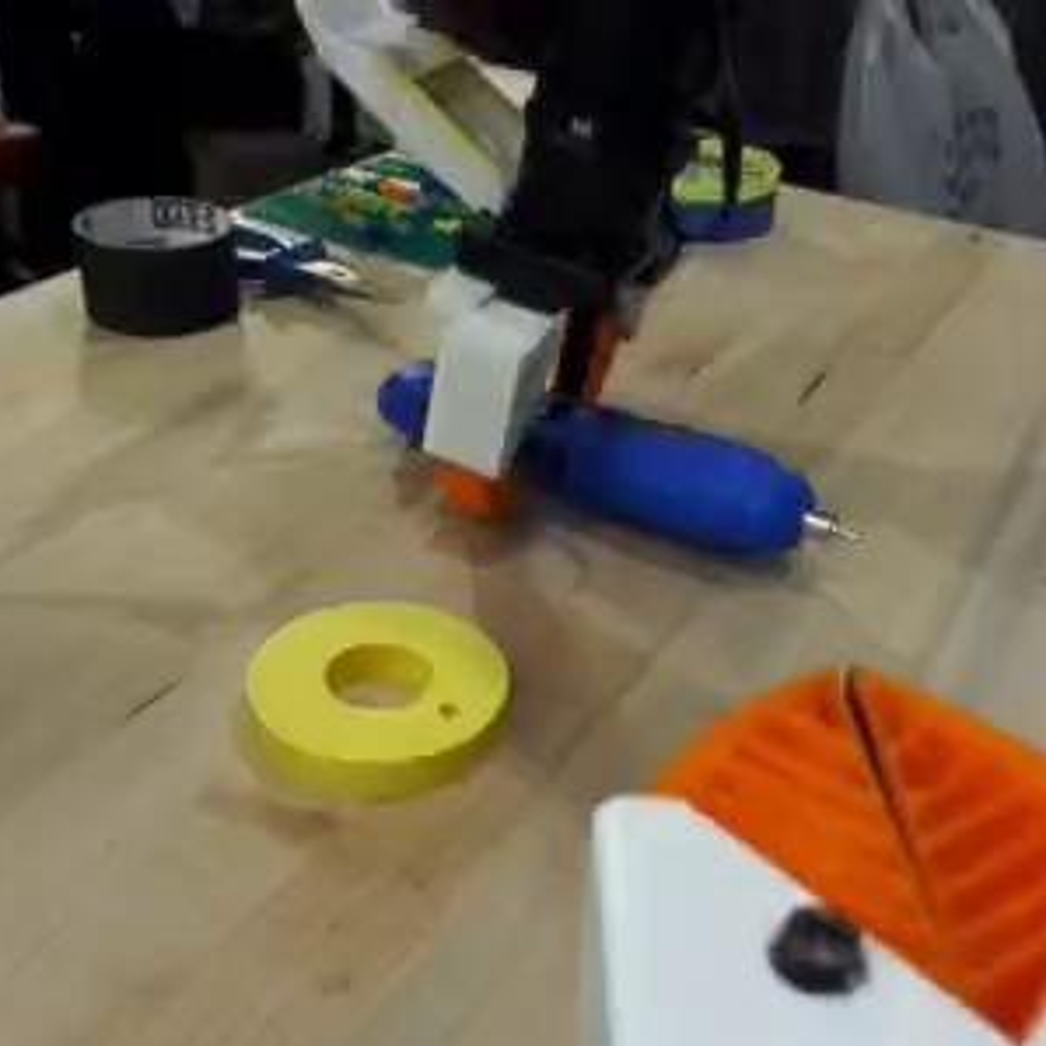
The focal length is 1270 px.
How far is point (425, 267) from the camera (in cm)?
79.1
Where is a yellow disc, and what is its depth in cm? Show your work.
Pixel: (379, 676)
Edge pixels: (250, 699), (505, 699)
Span in pixels = 505 - 250 = 255 px
Physical span ≈ 8.4 cm
Distance from the camera = focal length * physical span / span in pixels = 1270 * 8.4 / 255 = 41.8 cm
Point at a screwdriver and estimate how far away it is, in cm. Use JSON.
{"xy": [680, 484], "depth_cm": 52.0}
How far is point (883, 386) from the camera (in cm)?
68.6
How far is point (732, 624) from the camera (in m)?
0.497
